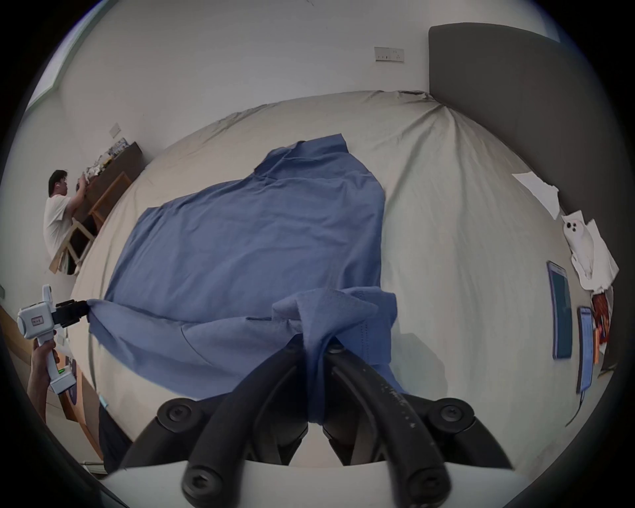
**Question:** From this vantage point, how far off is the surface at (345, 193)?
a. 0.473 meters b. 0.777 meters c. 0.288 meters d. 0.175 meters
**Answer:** c

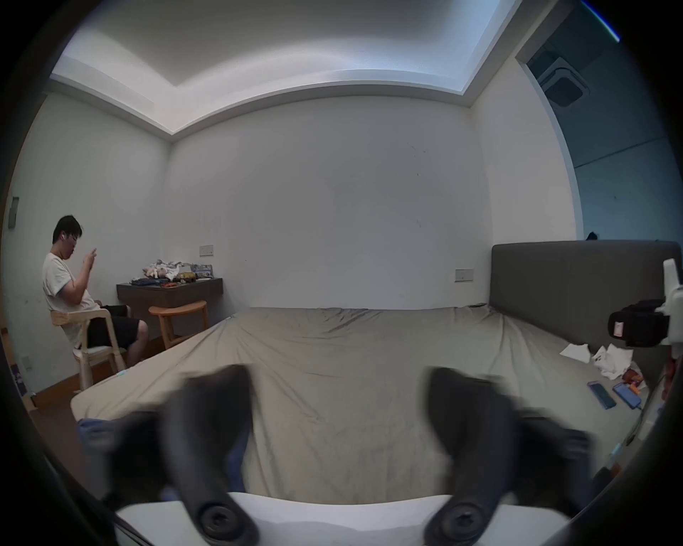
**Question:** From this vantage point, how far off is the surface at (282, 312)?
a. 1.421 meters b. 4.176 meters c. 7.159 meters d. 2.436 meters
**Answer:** a

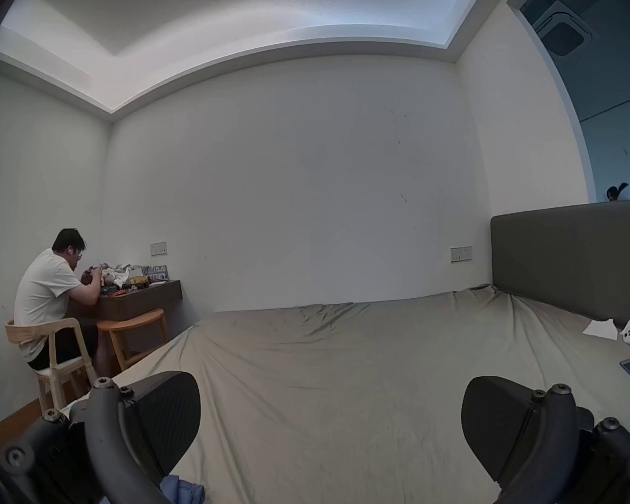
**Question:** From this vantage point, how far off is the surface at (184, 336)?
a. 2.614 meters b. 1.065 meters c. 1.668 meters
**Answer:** b

